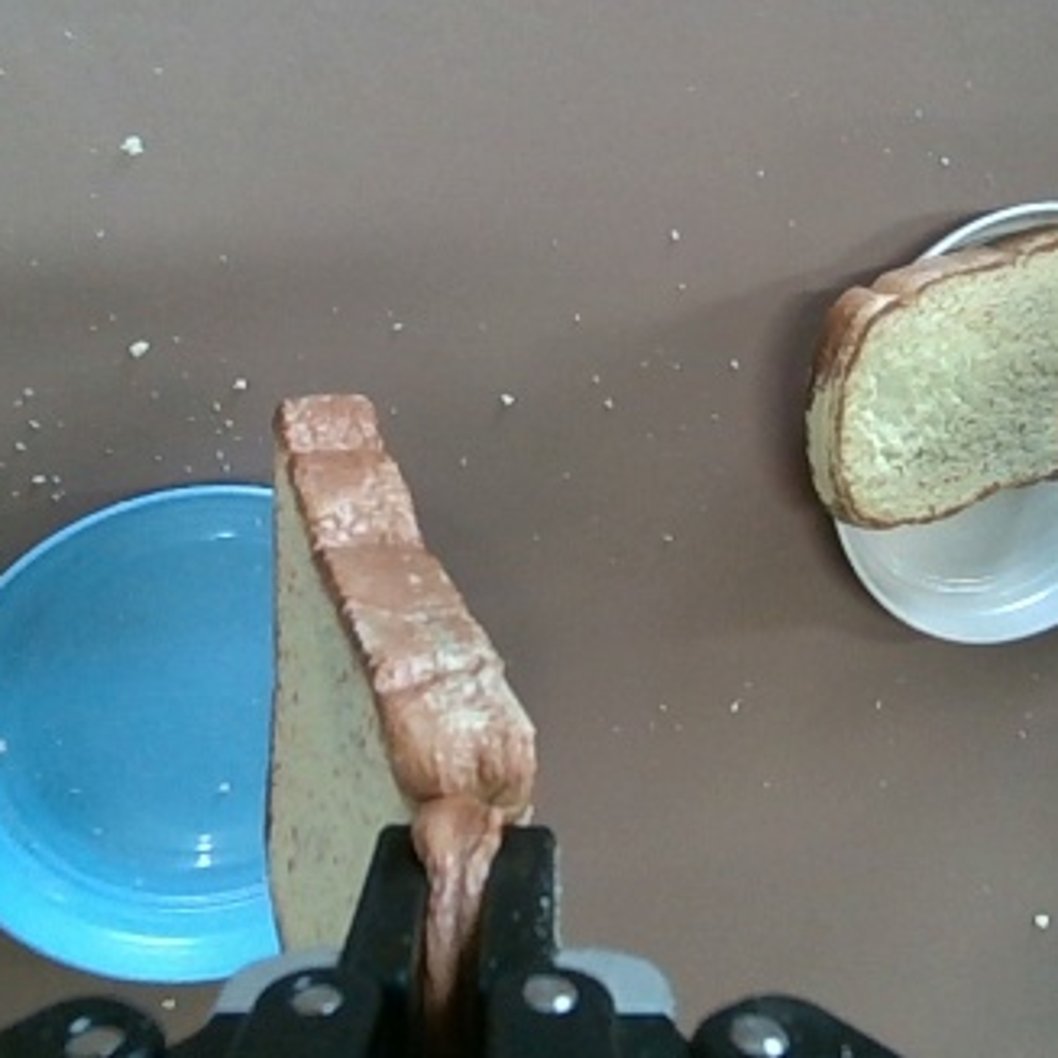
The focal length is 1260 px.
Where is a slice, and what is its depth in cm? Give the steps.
Location: (936, 412)
Edge pixels: (946, 257), (946, 516)
Size in the image = 516 - 257 = 259 px
True size ≈ 10.9 cm
Depth = focal length · true size / size in the image = 1260 · 10.9 / 259 = 53.0 cm
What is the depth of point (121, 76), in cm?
41.0
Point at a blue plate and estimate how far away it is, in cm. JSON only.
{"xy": [95, 726], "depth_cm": 45.6}
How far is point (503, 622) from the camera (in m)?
0.51
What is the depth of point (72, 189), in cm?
41.4
